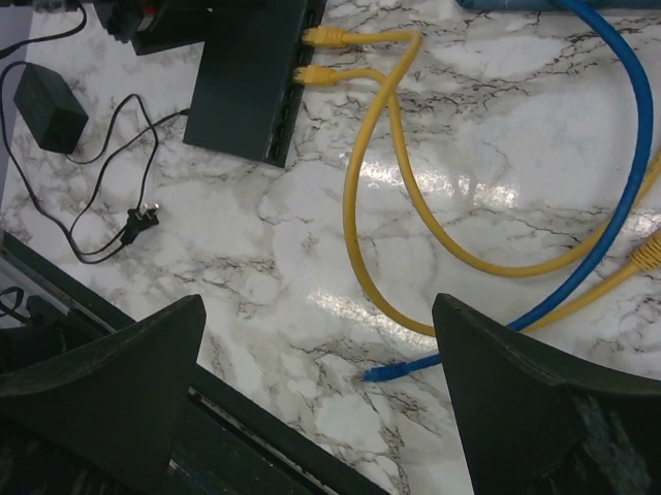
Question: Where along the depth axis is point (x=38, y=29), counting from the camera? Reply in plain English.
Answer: The photo places point (x=38, y=29) at a depth of 55.9 cm.

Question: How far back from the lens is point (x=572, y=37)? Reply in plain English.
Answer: Along the camera's viewing axis, point (x=572, y=37) is 22.3 cm out.

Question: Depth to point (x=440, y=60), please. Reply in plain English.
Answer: Relative to the camera, point (x=440, y=60) sits at a depth of 26.2 cm.

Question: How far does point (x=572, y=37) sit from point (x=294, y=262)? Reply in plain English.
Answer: Going straight from point (x=294, y=262) to point (x=572, y=37) covers 22.8 cm.

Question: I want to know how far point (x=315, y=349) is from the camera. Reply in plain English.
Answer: Seen from the camera, point (x=315, y=349) lies at a depth of 30.5 cm.

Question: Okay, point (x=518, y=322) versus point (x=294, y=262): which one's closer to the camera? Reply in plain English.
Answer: Between point (x=518, y=322) and point (x=294, y=262), the one more in the foreground is point (x=518, y=322).

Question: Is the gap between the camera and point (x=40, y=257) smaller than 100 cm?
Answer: yes

